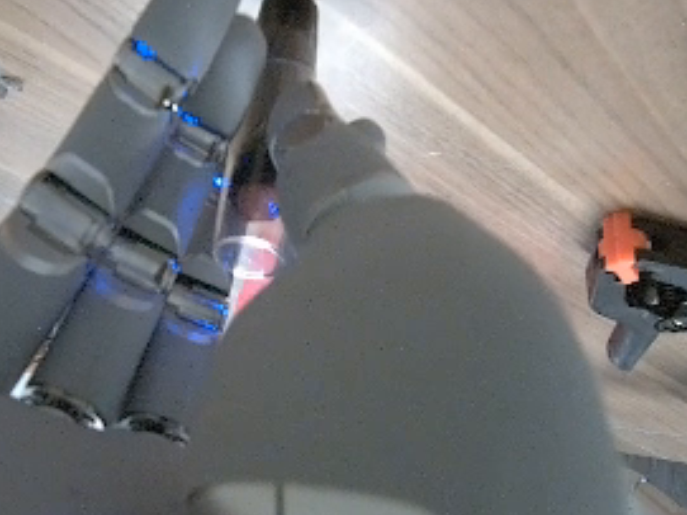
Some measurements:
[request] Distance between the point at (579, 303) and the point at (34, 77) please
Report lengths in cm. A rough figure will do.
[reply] Close to 32 cm.
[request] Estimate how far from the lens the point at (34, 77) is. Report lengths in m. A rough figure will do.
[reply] The depth is 0.24 m.
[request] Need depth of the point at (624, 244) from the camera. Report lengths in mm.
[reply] Close to 247 mm.
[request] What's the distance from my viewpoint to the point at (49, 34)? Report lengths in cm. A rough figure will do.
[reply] 21 cm, roughly.
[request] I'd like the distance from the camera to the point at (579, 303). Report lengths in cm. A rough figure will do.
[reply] 37 cm, roughly.
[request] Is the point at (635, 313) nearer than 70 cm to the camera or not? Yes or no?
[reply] yes
